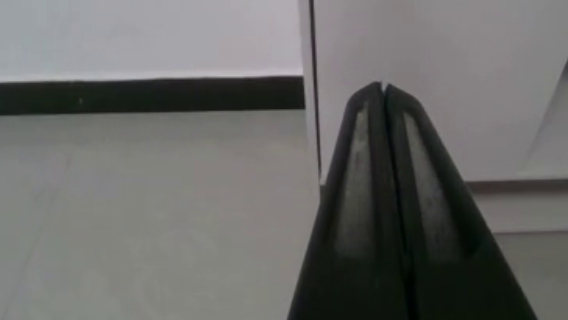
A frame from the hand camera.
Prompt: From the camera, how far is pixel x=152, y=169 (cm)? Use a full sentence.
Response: From the lens, pixel x=152, y=169 is about 73.1 cm away.

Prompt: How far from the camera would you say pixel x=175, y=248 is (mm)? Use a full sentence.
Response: The camera sees pixel x=175, y=248 at a depth of 665 mm.

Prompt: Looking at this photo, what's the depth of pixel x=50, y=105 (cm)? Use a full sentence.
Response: Pixel x=50, y=105 has a depth from the camera of 77.7 cm.

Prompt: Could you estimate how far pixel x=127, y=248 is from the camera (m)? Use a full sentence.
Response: Measured from the camera, pixel x=127, y=248 is 0.672 m away.

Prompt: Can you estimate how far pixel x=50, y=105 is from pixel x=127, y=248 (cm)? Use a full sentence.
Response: Taking depth into account, pixel x=127, y=248 and pixel x=50, y=105 are 26.4 cm apart.

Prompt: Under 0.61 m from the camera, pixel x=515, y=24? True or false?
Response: true

